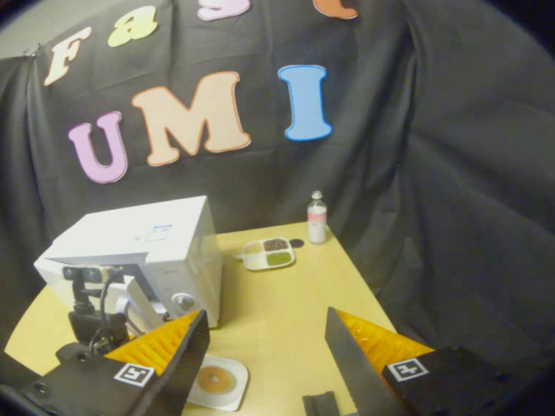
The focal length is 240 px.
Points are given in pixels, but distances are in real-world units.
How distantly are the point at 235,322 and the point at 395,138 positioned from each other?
821 mm

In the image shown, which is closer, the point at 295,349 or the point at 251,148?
the point at 295,349

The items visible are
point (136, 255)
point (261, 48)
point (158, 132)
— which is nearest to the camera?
point (136, 255)

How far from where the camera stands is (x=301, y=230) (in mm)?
829

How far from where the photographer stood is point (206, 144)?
696 mm

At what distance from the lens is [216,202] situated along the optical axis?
79.2 centimetres

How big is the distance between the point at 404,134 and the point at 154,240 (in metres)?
0.851

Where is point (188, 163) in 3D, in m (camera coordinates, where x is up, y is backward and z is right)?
(0.169, -0.716, -0.291)

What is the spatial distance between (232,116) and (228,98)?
2.60 inches

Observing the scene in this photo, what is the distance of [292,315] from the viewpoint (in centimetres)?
48.0

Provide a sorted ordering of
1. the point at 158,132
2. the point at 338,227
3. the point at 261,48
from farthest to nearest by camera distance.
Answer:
the point at 338,227 > the point at 158,132 > the point at 261,48

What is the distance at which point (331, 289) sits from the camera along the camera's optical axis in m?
0.545

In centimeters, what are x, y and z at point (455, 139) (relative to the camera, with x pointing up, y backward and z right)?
(23.8, -51.5, 53.3)

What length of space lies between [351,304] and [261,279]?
0.842 feet

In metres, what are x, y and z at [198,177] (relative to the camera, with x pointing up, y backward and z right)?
(0.118, -0.743, -0.262)

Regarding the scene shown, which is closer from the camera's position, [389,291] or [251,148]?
[251,148]

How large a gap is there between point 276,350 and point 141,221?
0.443 metres

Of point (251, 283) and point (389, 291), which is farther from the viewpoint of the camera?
point (389, 291)

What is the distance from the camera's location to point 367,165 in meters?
0.789

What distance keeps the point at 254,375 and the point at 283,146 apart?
2.337ft

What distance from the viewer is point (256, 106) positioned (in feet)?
2.160

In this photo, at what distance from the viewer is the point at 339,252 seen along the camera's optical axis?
2.246ft

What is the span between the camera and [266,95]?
0.644 meters
